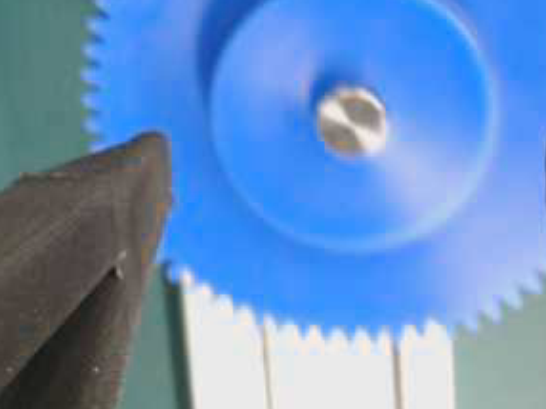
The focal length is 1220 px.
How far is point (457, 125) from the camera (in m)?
0.217
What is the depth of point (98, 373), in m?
0.142
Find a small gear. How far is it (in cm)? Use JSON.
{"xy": [359, 77], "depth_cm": 21.4}
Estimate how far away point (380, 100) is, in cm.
21.5
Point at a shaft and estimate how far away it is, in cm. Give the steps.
Location: (352, 121)
Edge pixels: (315, 122), (386, 122)
Size in the image = 386 - 315 = 71 px
Real size: about 1.2 cm
Distance = focal length * real size / size in the image = 1220 * 1.2 / 71 = 20.6 cm
